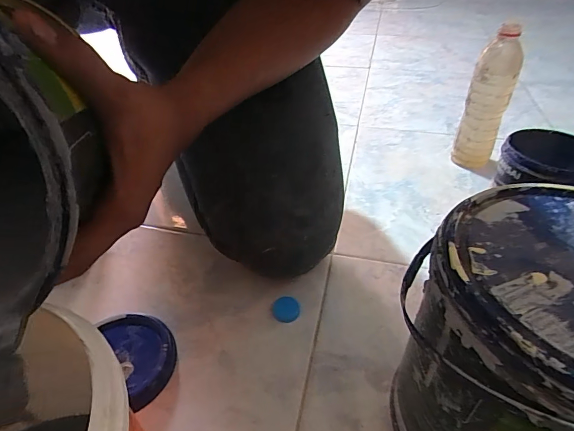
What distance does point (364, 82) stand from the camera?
39.91 inches

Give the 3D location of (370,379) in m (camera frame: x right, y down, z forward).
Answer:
(0.079, 0.156, 0.360)

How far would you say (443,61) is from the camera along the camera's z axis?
1120 mm

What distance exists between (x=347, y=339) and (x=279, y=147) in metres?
0.210

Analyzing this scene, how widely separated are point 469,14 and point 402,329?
143.3 cm

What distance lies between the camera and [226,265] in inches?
19.06

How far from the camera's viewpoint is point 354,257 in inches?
19.83

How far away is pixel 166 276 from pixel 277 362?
18.7cm

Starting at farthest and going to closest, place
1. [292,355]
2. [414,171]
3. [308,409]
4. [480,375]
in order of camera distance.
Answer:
[414,171]
[292,355]
[308,409]
[480,375]

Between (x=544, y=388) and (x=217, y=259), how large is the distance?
0.387 m

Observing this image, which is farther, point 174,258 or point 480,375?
point 174,258

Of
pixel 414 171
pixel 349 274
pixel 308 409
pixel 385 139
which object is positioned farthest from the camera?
pixel 385 139

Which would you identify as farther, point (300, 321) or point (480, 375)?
point (300, 321)

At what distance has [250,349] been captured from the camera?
1.274 feet

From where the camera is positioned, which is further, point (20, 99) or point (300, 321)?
point (300, 321)

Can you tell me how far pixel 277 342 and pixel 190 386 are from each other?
0.094 metres

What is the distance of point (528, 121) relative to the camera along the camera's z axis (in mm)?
810

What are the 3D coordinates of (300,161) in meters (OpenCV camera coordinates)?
(0.014, -0.055, 0.388)

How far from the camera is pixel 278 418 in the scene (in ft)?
1.104

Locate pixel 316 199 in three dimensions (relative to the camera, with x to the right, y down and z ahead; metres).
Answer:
(0.030, -0.016, 0.388)

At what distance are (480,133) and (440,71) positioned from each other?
518mm

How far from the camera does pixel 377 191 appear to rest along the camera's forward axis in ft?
2.027

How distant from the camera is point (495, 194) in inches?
10.30
